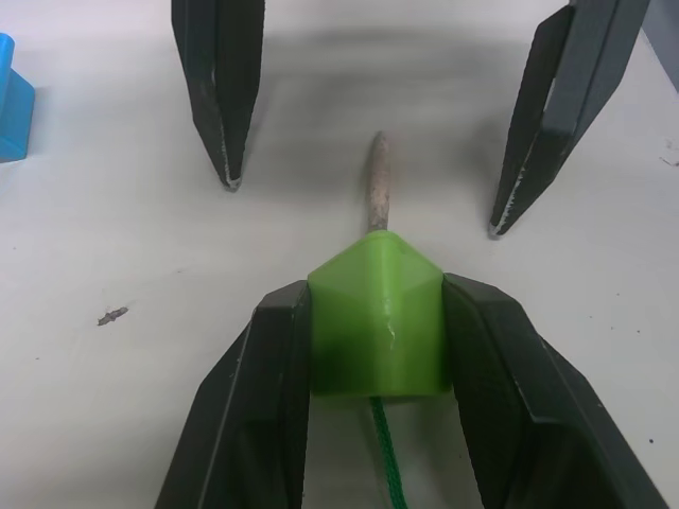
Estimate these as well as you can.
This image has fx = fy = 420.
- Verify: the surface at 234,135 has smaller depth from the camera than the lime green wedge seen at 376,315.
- Nope
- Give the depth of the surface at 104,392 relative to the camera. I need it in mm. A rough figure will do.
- That's 94 mm.
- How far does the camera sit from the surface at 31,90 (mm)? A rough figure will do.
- 132 mm from the camera.
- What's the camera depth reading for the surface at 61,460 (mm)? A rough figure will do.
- Somewhere near 88 mm.
